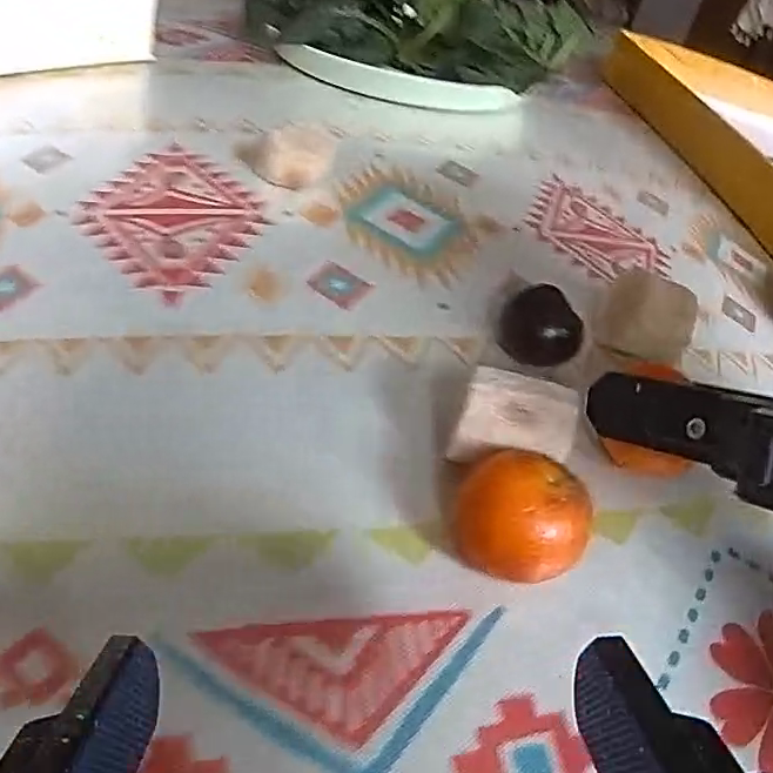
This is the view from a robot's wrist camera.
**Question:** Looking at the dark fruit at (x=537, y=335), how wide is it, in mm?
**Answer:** 26mm

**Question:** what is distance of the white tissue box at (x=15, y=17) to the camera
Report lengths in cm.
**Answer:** 28.6cm

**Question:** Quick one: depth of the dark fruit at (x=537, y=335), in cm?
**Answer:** 22.2cm

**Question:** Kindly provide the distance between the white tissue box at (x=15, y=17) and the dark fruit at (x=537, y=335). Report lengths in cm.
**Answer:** 30.4cm

